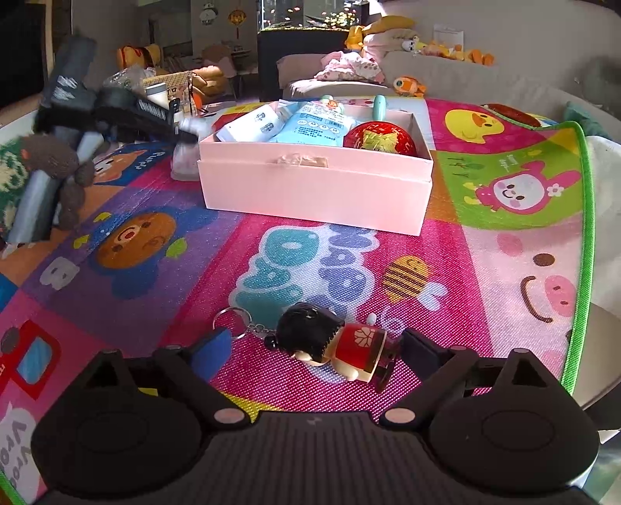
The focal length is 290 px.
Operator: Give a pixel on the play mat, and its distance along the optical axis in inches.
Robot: (155, 241), 8.9 inches
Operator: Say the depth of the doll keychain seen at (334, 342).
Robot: Roughly 5.1 inches.
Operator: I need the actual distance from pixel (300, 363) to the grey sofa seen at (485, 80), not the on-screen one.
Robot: Roughly 53.1 inches.
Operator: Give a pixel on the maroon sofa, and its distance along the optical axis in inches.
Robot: Not visible.
